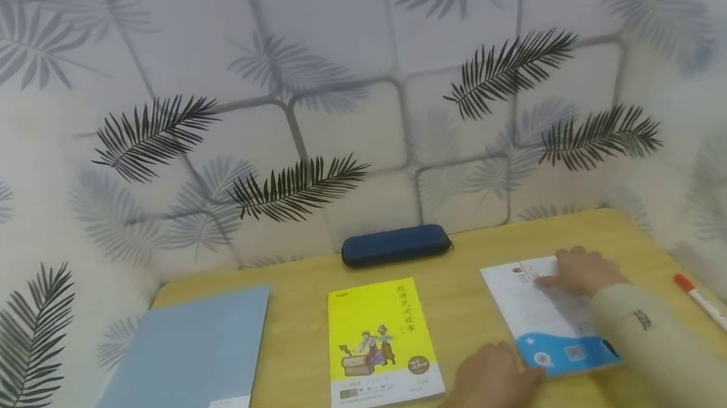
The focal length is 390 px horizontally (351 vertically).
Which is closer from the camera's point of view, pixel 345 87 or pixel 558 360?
pixel 558 360

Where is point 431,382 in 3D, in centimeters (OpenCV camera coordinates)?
(9.9, 28.8, 57.5)

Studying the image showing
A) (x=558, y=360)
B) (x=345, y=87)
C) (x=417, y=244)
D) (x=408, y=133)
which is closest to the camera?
(x=558, y=360)

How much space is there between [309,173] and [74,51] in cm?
39.8

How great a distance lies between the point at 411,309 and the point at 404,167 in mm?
290

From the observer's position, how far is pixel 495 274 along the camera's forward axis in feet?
2.350

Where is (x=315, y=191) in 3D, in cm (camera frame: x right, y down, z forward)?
(-9.3, -2.8, 76.7)

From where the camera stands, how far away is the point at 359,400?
1.881 feet

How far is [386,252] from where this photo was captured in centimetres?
80.0

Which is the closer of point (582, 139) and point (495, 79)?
point (495, 79)

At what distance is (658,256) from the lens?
2.319 feet

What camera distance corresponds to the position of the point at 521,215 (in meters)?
0.836

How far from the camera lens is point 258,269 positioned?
862 millimetres

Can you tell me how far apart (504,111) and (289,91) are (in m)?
0.381

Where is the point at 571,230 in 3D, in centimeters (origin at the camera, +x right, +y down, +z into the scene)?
(43.2, 6.0, 79.7)

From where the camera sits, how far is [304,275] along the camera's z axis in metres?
0.810

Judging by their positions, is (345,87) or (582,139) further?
(582,139)

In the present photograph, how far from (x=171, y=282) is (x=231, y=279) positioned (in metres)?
0.119

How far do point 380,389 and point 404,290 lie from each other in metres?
0.199

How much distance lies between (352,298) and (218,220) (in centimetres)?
31.1

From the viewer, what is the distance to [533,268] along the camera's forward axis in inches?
27.60

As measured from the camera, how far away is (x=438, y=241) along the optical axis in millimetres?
792

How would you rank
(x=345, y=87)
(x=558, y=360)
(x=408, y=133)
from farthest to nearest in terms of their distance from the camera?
(x=408, y=133) > (x=345, y=87) > (x=558, y=360)
